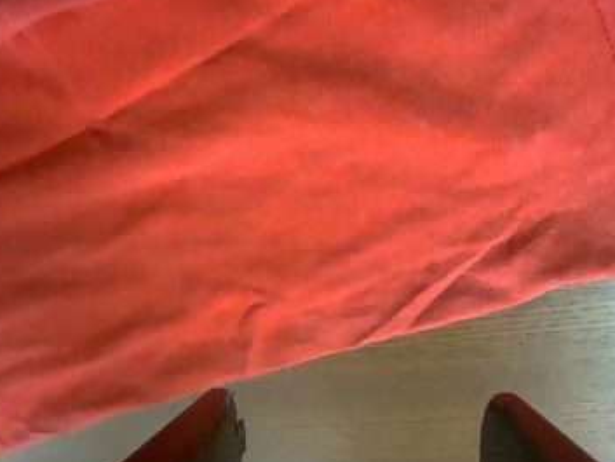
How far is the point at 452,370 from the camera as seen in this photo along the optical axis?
22.5 centimetres

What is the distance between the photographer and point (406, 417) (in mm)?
245

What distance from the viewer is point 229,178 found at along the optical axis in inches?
7.88

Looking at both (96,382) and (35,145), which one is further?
(96,382)

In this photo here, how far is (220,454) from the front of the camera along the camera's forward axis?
88 mm

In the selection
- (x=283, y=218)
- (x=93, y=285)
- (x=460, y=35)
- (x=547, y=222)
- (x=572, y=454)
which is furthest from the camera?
(x=93, y=285)

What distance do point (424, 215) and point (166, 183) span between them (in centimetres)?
9.2

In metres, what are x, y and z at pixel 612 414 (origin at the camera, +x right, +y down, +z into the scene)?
(0.123, 0.074, 0.218)

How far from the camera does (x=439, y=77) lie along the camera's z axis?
6.47 inches

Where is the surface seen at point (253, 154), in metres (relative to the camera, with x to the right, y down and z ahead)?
(-0.018, -0.026, 0.193)

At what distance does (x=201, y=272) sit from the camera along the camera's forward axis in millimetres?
225

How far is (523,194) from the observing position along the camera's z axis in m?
0.177

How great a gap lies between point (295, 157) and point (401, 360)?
0.096 m

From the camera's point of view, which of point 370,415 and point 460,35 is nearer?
point 460,35

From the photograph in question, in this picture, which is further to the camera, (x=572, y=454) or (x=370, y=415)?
(x=370, y=415)

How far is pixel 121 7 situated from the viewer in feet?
0.583

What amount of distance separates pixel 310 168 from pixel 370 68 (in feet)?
0.130

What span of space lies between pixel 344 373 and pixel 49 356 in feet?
0.450

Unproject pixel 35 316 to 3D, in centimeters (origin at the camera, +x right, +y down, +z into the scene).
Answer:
(-11.8, 3.7, 26.0)

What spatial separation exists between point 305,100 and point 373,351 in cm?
10.7

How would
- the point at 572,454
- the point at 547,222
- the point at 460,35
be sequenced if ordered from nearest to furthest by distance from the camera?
the point at 572,454
the point at 460,35
the point at 547,222

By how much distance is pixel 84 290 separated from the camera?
0.245 meters

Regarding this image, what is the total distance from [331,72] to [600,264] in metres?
0.108
